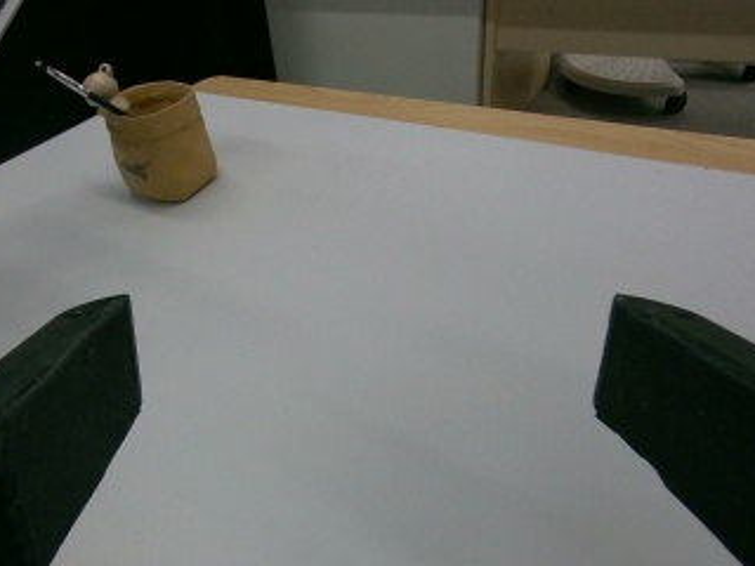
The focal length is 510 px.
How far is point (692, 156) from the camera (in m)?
0.402
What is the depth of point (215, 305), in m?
0.321
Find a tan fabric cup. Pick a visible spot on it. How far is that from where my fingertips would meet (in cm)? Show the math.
Where the fingertips would meet: at (360, 321), depth ≈ 11.2 cm
Tan fabric cup: at (163, 149), depth ≈ 39.5 cm
Forward = object depth - fingertip depth = 39.5 - 11.2 = 28.3 cm
Right of the fingertips ≈ -12.9 cm
Down from the fingertips ≈ -11.2 cm
Distance = √(forward² + right² + down²) = √(28.3² + (-12.9)² + (-11.2)²) = 33.1 cm
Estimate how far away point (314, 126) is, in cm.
49.9
